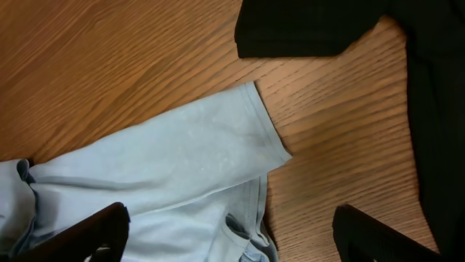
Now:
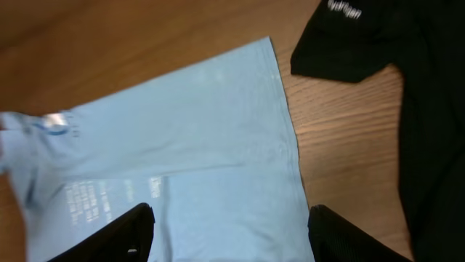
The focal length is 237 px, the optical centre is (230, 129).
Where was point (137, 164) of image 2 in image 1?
[67, 214]
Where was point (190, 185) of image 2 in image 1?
[138, 232]
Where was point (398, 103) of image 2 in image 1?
[403, 76]
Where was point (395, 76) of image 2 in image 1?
[393, 34]
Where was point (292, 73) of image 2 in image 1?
[241, 57]
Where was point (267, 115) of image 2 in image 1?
[219, 123]
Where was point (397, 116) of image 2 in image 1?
[403, 96]
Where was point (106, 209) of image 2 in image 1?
out of view
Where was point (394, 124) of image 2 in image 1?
[402, 108]
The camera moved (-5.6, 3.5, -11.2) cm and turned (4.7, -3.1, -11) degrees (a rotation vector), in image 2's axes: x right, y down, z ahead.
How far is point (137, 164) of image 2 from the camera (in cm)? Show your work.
Match in image 1: (67, 214)
Lens distortion: small
Corrected for the turn = (67, 214) rotated by (-4.7, 3.1, 11) degrees = (66, 201)
Parallax in x = 66 − 137 = -71 px
Pixels from centre = 66 − 230 = -164 px
Depth = (focal length × move right − pixels from centre × move ahead) / parallax = (237 × (-5.6) − (-164) × (-11.2)) / (-71) = (-1327.2 − 1836.8) / (-71) = -3164 / (-71) = 44.6 cm
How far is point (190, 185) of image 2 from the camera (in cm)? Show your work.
Match in image 1: (138, 232)
Lens distortion: small
Corrected for the turn = (138, 232) rotated by (-4.7, 3.1, 11) degrees = (129, 234)
Parallax in x = 129 − 190 = -61 px
Pixels from centre = 129 − 230 = -101 px
Depth = (focal length × move right − pixels from centre × move ahead) / parallax = (237 × (-5.6) − (-101) × (-11.2)) / (-61) = (-1327.2 − 1131.2) / (-61) = -2458.4 / (-61) = 40.3 cm
